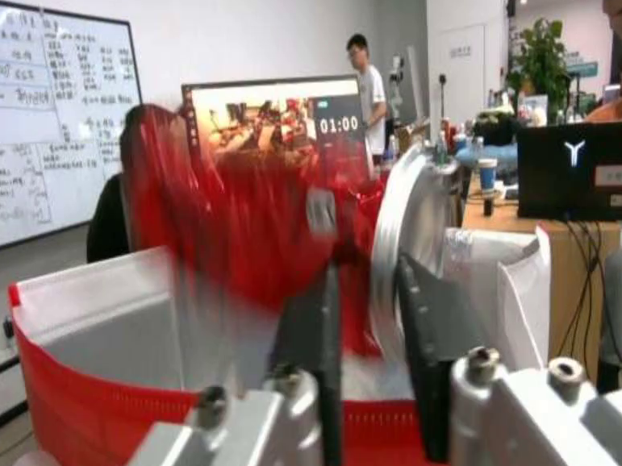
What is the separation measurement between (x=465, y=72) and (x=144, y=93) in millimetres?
3941

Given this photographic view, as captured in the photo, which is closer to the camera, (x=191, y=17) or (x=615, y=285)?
(x=615, y=285)

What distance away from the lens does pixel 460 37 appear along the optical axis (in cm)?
501.8

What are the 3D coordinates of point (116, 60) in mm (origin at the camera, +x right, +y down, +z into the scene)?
(-1244, -828, 2611)

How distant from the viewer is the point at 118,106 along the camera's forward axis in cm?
261.6

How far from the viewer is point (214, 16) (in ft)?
11.112

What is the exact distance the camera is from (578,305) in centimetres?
126.6

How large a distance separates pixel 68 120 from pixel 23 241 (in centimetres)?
57.1

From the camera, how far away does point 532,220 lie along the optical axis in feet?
4.488

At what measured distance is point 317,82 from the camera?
1415mm

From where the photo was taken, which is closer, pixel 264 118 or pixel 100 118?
pixel 264 118

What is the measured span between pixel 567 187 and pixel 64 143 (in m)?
2.527

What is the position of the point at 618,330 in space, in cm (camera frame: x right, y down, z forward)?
(113.0, 26.7, 135.1)

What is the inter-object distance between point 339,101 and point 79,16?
1863 mm

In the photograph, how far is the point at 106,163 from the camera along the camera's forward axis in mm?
2551

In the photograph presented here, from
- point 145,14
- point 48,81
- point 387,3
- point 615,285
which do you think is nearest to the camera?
point 615,285

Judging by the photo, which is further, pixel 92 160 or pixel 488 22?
pixel 488 22

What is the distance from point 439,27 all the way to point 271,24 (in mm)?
2415

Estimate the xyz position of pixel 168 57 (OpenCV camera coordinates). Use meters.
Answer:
(-1.055, -0.975, 3.005)

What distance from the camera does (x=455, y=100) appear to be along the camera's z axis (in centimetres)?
509.6

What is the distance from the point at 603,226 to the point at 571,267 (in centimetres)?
13.6

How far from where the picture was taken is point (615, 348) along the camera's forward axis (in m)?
1.376

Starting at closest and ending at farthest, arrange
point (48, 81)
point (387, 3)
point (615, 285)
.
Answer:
point (615, 285) → point (48, 81) → point (387, 3)
